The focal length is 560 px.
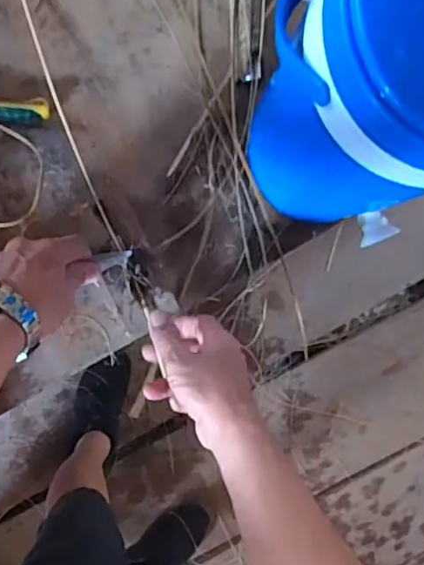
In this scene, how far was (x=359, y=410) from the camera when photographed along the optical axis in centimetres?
129.7

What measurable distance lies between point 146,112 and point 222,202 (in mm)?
112

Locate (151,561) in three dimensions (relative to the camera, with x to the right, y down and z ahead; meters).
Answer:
(-0.134, 0.632, 1.171)

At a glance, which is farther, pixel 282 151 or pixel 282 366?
pixel 282 366

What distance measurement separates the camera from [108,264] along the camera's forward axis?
540 mm

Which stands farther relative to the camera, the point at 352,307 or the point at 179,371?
the point at 352,307

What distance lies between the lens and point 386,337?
4.398 ft

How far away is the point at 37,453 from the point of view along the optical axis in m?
1.171

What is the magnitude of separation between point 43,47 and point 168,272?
23.6 cm

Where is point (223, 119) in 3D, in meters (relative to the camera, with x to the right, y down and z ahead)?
(0.007, -0.148, 0.586)

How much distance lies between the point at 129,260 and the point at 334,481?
95.0 cm

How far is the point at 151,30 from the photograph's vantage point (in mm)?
593

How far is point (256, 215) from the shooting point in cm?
59.0

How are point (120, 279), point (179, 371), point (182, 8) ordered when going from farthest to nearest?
point (182, 8) → point (120, 279) → point (179, 371)

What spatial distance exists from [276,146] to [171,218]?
11.6 centimetres

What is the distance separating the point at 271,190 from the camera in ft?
1.929

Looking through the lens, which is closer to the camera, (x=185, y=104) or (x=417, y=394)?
(x=185, y=104)

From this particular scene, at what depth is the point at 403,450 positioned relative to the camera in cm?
131.3

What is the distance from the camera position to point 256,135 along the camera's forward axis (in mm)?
579

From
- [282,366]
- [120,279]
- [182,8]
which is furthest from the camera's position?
[282,366]

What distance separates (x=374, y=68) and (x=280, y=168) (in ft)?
0.755

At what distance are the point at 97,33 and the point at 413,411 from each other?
1073 millimetres

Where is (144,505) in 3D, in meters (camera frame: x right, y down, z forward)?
(-0.150, 0.504, 1.190)
